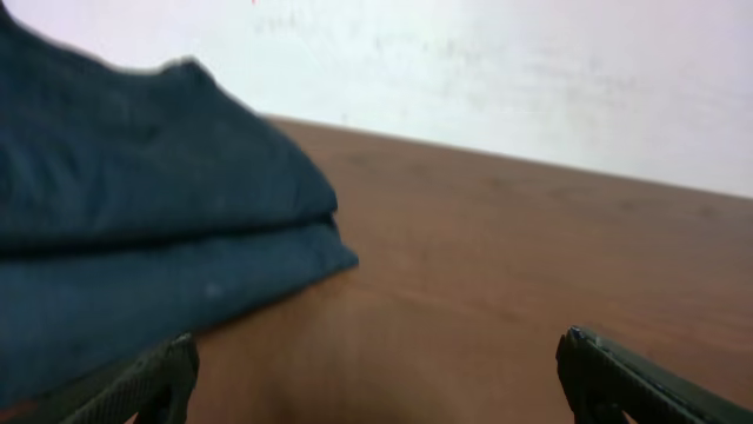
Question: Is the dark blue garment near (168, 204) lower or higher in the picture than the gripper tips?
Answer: Higher

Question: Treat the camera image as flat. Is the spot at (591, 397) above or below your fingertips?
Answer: Below

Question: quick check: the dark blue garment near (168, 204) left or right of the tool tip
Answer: Left

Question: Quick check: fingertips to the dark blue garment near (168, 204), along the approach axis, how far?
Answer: 5.0 in

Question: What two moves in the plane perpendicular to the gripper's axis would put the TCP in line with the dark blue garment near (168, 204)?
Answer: Left: 4.8 in and down: 0.8 in

